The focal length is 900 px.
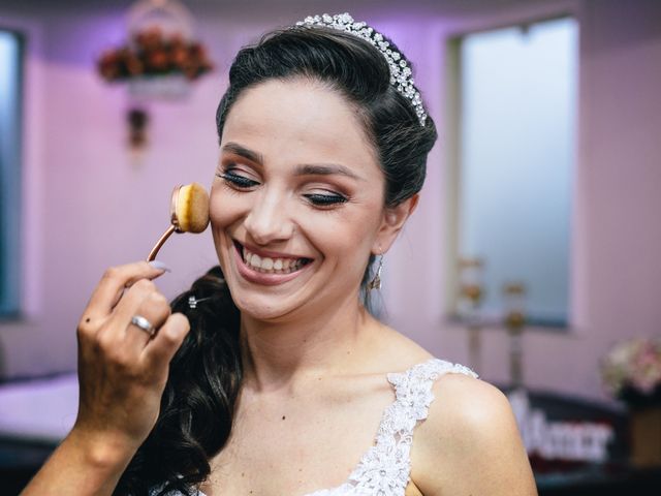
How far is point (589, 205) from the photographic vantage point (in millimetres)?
4758

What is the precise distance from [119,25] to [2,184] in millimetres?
1270

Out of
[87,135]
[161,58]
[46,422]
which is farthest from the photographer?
[87,135]

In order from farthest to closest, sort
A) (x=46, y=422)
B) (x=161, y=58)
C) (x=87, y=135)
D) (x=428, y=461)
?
(x=87, y=135), (x=161, y=58), (x=46, y=422), (x=428, y=461)

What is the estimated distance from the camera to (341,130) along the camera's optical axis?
54.4 inches

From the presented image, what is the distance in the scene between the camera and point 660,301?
4406 millimetres

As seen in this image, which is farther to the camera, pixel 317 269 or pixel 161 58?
pixel 161 58

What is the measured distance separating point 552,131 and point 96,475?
437 centimetres

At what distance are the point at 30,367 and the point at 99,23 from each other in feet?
7.34

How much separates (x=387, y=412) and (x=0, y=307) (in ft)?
16.0

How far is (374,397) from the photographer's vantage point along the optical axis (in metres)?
1.48

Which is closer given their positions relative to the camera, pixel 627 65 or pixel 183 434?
pixel 183 434

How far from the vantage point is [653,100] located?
4.48 meters

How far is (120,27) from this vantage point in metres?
5.87

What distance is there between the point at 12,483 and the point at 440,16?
3.71 meters

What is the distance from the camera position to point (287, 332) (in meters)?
1.52

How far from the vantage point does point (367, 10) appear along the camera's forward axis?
537cm

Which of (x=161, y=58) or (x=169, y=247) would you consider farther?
(x=169, y=247)

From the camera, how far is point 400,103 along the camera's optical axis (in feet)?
4.86

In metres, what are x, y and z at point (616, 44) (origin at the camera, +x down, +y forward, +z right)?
(-1.05, 4.64, 1.48)

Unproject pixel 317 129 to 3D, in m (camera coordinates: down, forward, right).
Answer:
(-0.18, 1.36, -0.02)

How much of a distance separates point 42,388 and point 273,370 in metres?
3.33

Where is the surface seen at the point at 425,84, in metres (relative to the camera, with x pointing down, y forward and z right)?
(-1.02, 5.61, 0.59)
